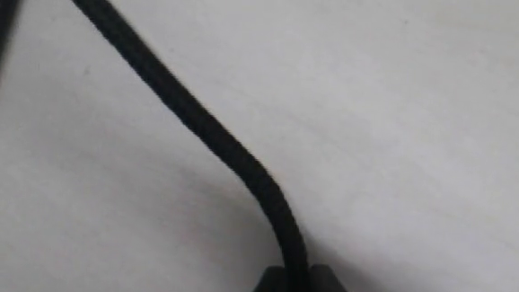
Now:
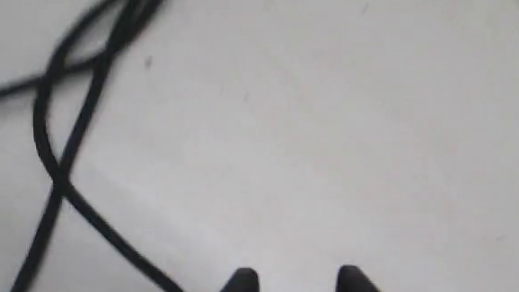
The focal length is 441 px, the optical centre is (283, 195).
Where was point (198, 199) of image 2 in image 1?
[323, 30]
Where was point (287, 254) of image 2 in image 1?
[492, 138]
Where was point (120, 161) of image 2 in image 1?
out of view
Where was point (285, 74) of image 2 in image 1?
out of view
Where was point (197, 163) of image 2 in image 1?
out of view
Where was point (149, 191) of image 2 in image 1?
[230, 15]
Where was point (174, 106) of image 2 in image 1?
out of view
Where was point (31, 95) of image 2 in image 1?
out of view
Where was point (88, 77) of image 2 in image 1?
out of view
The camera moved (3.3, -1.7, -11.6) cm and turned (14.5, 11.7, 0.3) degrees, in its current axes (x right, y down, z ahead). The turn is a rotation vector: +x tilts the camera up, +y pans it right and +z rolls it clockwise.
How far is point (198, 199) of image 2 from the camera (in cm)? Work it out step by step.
Same point in image 1: (323, 30)
Lens distortion: small
Without the rotation = (323, 30) rotated by (-14.5, -11.7, -0.3) degrees = (232, 149)
Disparity in y = 149 − 199 = -50 px
Pixels from centre = 149 − 195 = -46 px
Depth = (focal length × move down − pixels from centre × move ahead) ÷ disparity = (441 × (-1.7) − (-46) × (-11.6)) ÷ (-50) = (-749.7 − 533.6) ÷ (-50) = -1283.3 ÷ (-50) = 25.7 cm
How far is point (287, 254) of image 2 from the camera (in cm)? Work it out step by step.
Same point in image 1: (492, 138)
Lens distortion: small
Without the rotation = (492, 138) rotated by (-14.5, -11.7, -0.3) degrees = (390, 250)
Disparity in x = 390 − 287 = 103 px
Pixels from centre = 390 − 283 = 107 px
Depth = (focal length × move right − pixels from centre × move ahead) ÷ disparity = (441 × 3.3 − 107 × (-11.6)) ÷ 103 = (1455.3 − (-1241.2)) ÷ 103 = 2696.5 ÷ 103 = 26.2 cm
